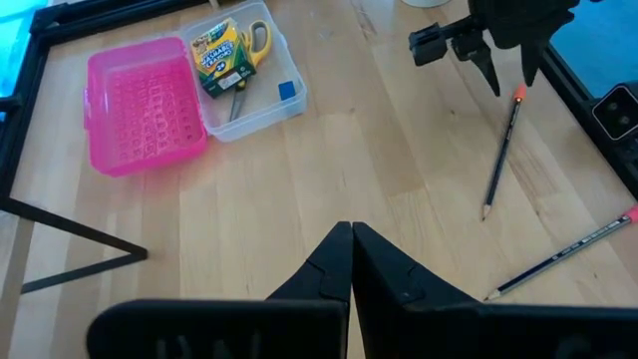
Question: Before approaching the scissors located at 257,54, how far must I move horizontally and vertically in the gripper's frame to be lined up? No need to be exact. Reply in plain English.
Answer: The sideways and vertical offset from the gripper's axis to the scissors located at 257,54 is 104 millimetres to the left and 71 millimetres up.

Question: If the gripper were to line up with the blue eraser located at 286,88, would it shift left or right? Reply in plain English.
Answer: From the hand's current position, the blue eraser located at 286,88 is to the left.

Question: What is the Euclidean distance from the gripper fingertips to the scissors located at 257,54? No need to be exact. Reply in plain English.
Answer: The straight-line distance between the gripper tips and the scissors located at 257,54 is 419 millimetres.

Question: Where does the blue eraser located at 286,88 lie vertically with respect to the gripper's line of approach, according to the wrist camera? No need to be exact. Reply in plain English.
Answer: The up/down offset of the blue eraser located at 286,88 from the tool axis, in the tool frame, is 27 millimetres up.

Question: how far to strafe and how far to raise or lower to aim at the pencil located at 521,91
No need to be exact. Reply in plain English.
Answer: The in-plane displacement between the gripper axis and the pencil located at 521,91 amounts to 229 millimetres to the right and 28 millimetres up.

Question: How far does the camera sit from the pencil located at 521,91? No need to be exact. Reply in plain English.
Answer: The pencil located at 521,91 appears at a camera distance of 384 millimetres.

